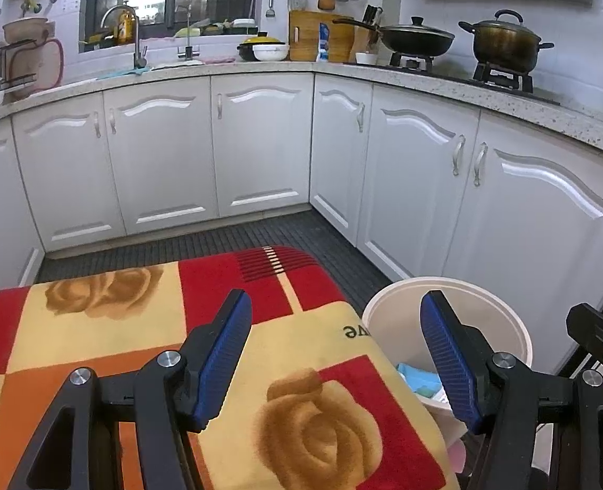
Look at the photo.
distance between the surface at [191, 282] and the surface at [106, 247] = 121 cm
distance between the bin located at [393, 322] and the surface at [428, 39] = 106 cm
distance between the surface at [175, 380] and the surface at [585, 191] = 67 cm
distance between the surface at [594, 250] and the surface at [399, 318] = 42 cm
the bin located at [393, 322] depth (from camera) = 53 cm
distance camera to the surface at [175, 380] = 7 cm
the surface at [428, 39] z-depth = 98 cm
sensor-to-surface at [106, 247] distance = 134 cm
